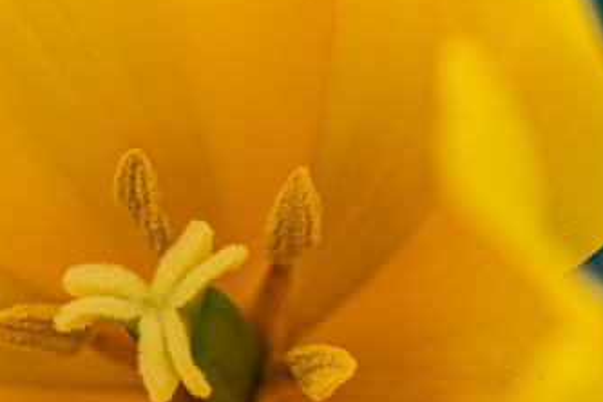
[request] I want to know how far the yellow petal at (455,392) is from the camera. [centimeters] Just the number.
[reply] 13.7
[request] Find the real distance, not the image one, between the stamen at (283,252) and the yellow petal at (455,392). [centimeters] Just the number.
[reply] 1.6
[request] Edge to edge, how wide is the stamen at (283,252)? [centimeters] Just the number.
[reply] 0.3
